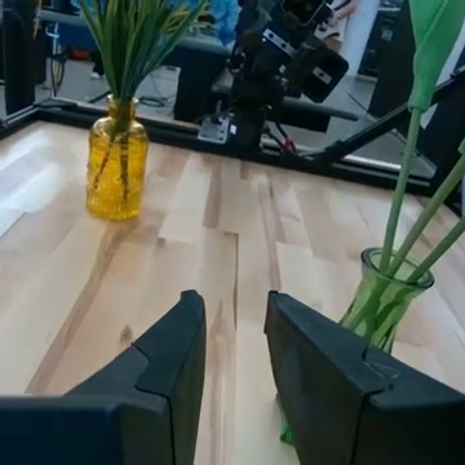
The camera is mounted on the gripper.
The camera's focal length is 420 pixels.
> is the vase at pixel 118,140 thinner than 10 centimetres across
yes
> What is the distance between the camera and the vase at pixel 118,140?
43.6 centimetres
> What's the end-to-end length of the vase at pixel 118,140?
12.7 centimetres
